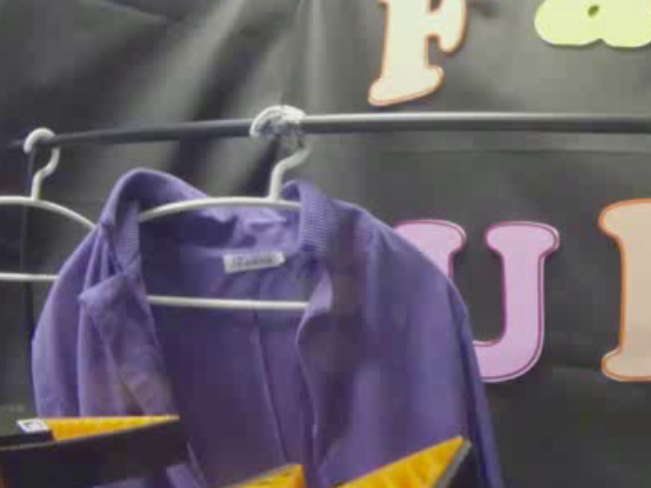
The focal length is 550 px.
Looking at this photo, what's the depth of pixel 550,482 (cm)? Answer in JSON.
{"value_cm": 74.4}
Tell me the distance from the camera to the shirt @ 273,378. Measure in cm. Answer in JSON.
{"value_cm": 51.9}
Need depth of pixel 570,195 from the camera. Measure in cm. Answer in JSON.
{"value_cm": 74.8}
Along the viewing direction, how far away is pixel 395,20 (cm)? Answer in JSON.
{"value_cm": 104.0}
Tell me how far into the scene pixel 293,125 sits, measured from the camera. Measure in cm. Answer in JSON.
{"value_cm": 50.5}
Tell me the distance from the camera to pixel 478,230. Measure in cm. Answer in JSON.
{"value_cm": 85.2}
Estimate how far from the lens pixel 648,450 is. Measure in cm. Answer in JSON.
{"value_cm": 64.9}
